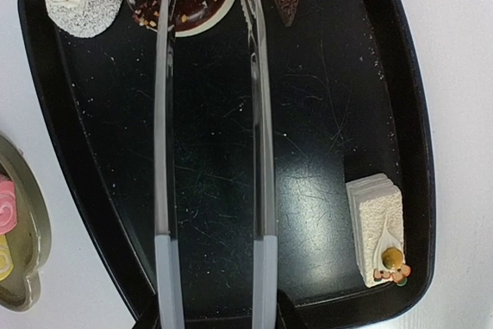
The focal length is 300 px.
**Between saying the black tray at (x=323, y=119) is on the photo's right and saying it is on the photo's left, which is accurate, the second or the first?**
The first

**If something struck the black tray at (x=323, y=119) on its left as seen in the photo, would the black tray at (x=323, y=119) move toward the middle or the edge of the frame?**
The edge

